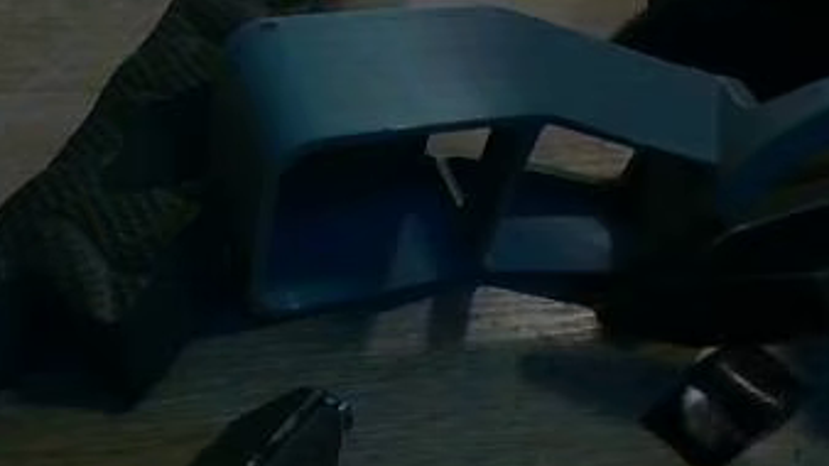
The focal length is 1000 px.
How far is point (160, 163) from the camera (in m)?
0.18
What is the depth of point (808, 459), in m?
0.18
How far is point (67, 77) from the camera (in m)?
0.22
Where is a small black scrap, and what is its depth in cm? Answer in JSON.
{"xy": [729, 405], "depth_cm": 18.1}
